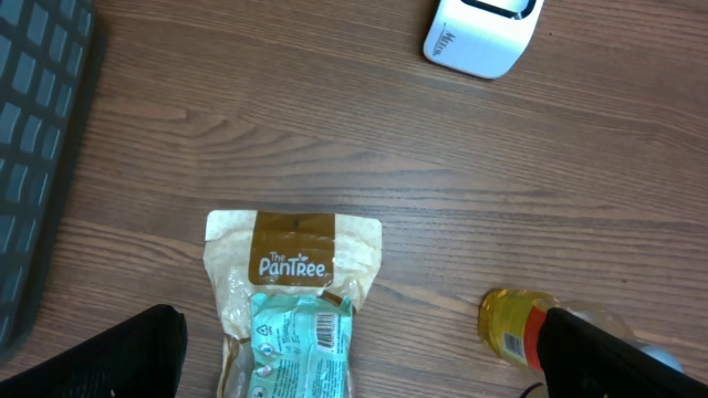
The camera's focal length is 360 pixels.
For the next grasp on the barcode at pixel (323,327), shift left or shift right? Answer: Left.
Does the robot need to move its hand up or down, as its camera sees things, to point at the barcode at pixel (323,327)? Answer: Down.
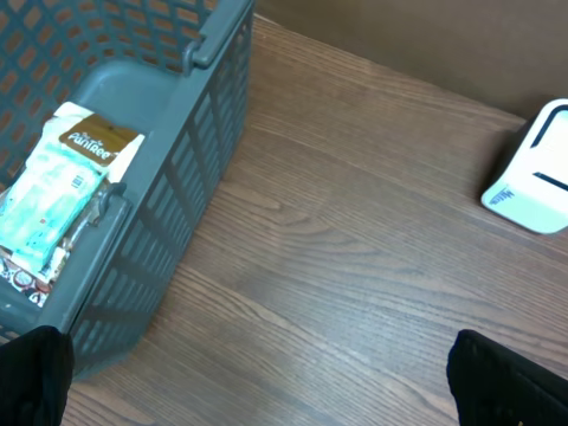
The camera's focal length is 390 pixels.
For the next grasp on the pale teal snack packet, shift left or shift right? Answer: Left.
